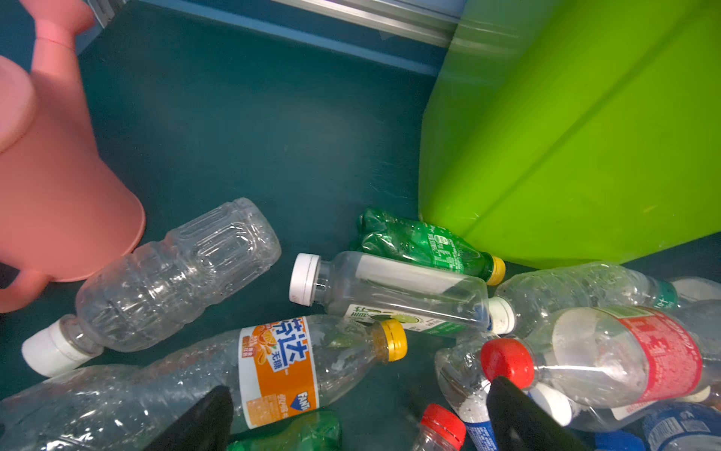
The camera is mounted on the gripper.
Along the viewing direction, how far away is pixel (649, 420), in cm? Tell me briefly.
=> In camera coordinates, pixel (649, 420) has a depth of 21.6 centimetres.
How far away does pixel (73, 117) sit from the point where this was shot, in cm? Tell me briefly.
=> Pixel (73, 117) appears at a camera distance of 18.3 centimetres.
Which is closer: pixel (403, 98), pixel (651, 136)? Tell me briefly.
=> The nearer to the camera, of pixel (403, 98) and pixel (651, 136), is pixel (651, 136).
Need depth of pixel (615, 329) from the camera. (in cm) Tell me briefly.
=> Looking through the camera, pixel (615, 329) is about 16.4 centimetres away.
